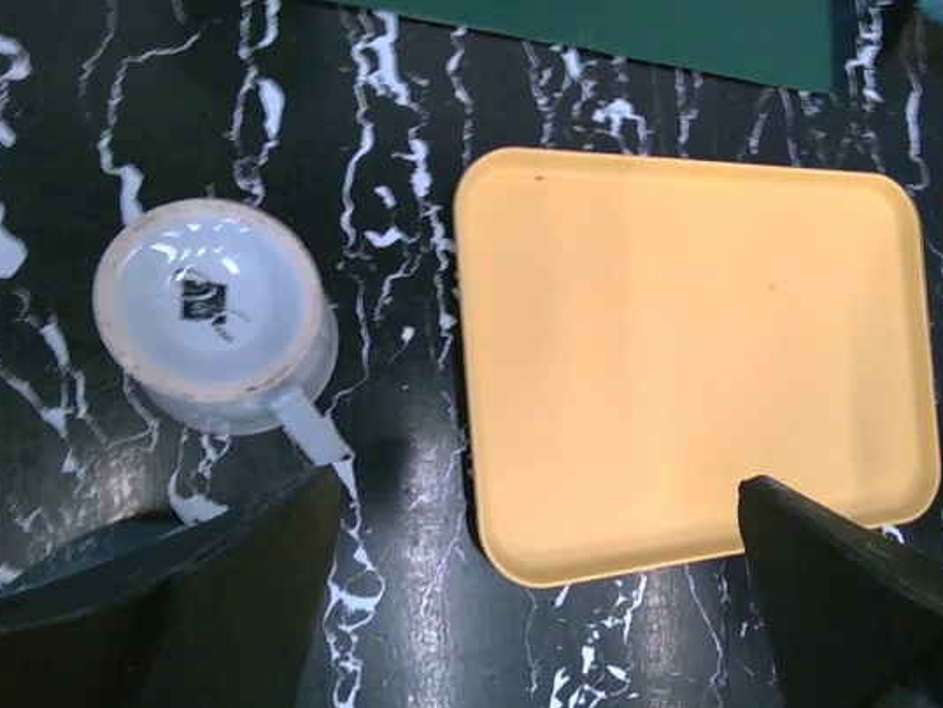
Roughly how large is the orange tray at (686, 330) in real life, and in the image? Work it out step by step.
True span ≈ 22.3 cm
Opposite edges: (683, 162), (713, 557)
Apparent span = √((713 − 683)² + (557 − 162)²) = 396 px
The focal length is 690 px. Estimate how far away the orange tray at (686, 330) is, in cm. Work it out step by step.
Distance from the camera = focal length × true span ÷ apparent span = 690 × 22.3 ÷ 396 = 38.9 cm
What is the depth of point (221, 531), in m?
0.101
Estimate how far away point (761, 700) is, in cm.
39.9
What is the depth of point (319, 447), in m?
0.270
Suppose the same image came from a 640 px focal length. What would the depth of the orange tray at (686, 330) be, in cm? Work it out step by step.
Distance from the camera = focal length × true span ÷ apparent span = 640 × 22.3 ÷ 396 = 36.0 cm
